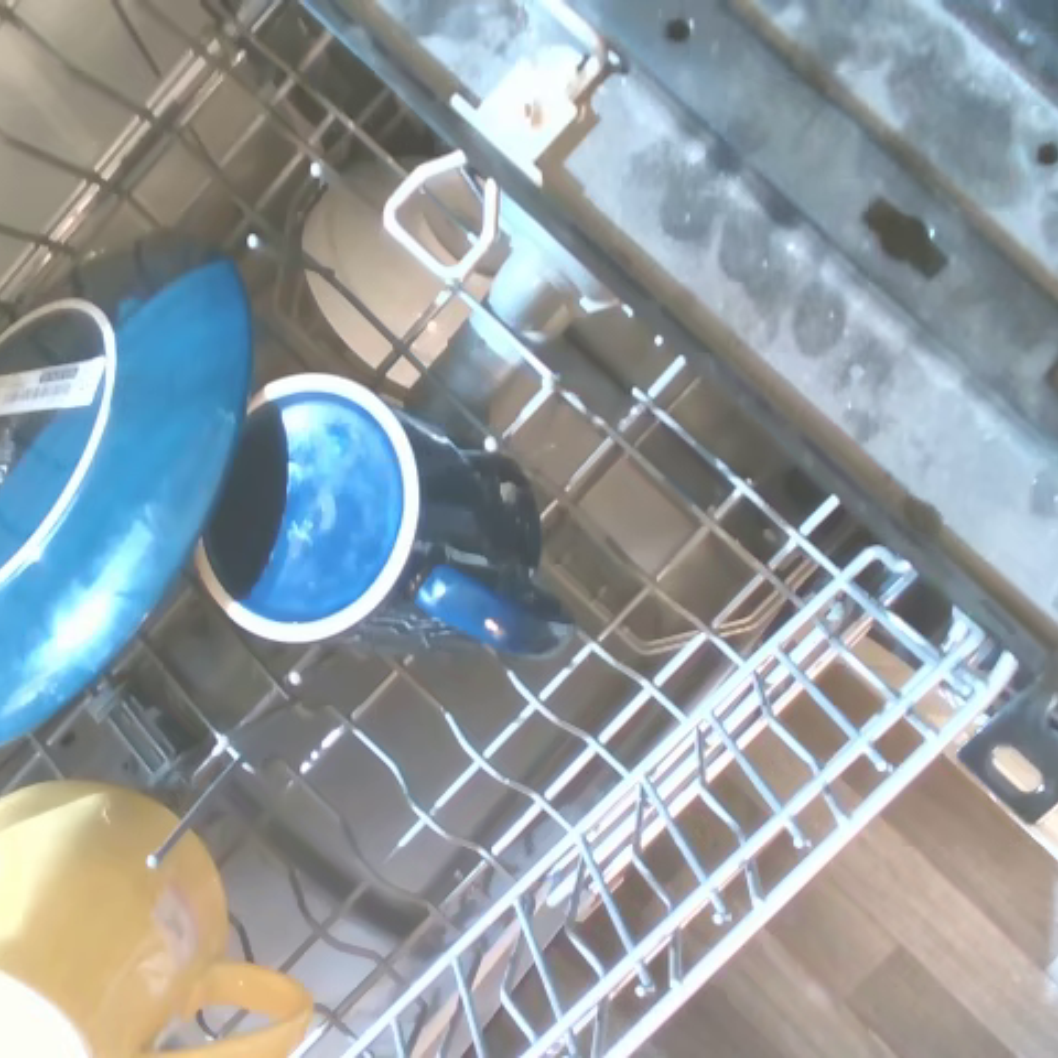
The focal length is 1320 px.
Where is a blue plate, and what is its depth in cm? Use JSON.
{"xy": [60, 486], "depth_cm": 43.1}
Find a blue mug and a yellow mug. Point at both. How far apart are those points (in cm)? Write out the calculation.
Blue mug: pixel (360, 530), depth ≈ 40.8 cm
Yellow mug: pixel (51, 946), depth ≈ 41.6 cm
Gap across the image ≈ 16.2 cm
Depth gap = 41.6 - 40.8 = 0.8 cm
Straight-line distance = sqrt(gap across the image^2 + depth gap^2) = sqrt(16.2^2 + 0.8^2) = 16.2 cm
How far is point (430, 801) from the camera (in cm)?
53.1
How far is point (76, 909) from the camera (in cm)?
43.5
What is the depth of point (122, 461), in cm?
41.8
